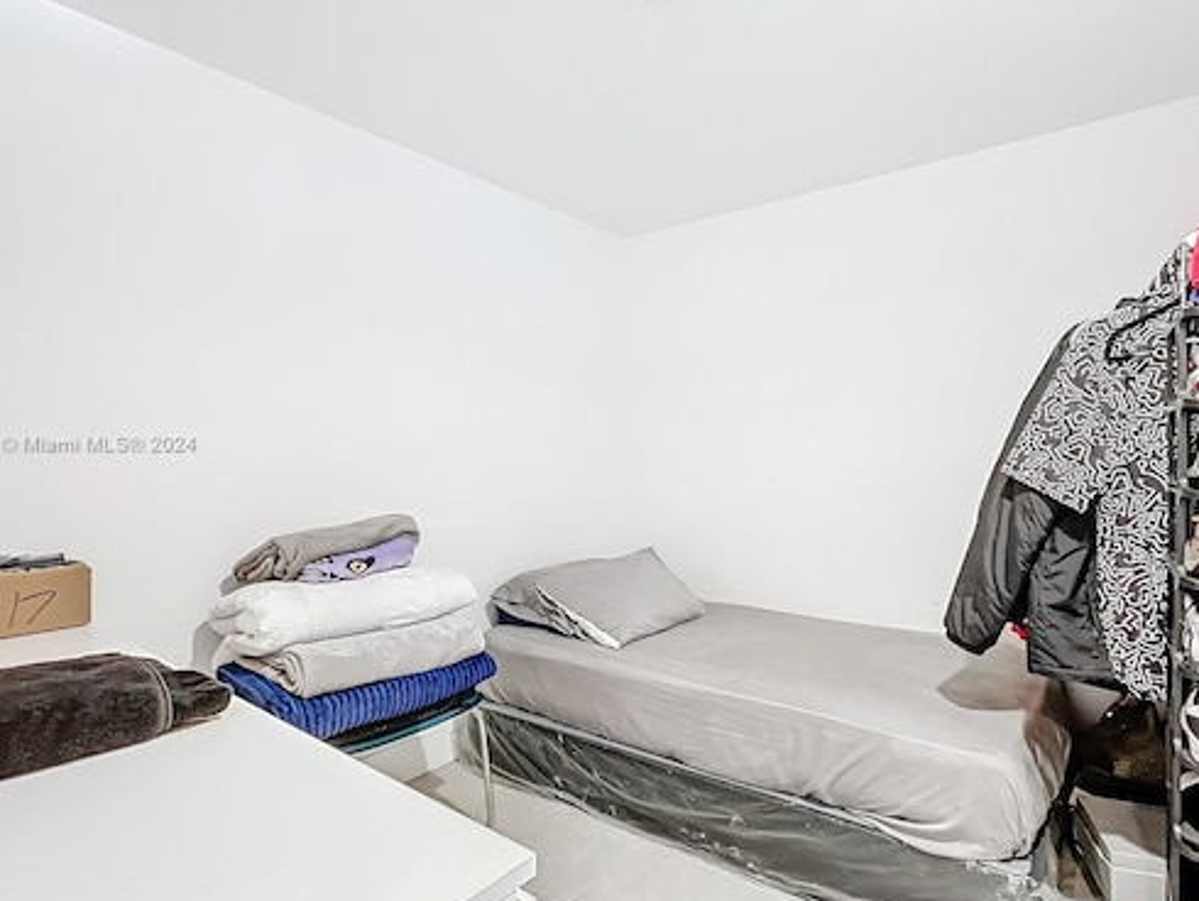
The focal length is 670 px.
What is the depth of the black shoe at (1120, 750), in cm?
189.1
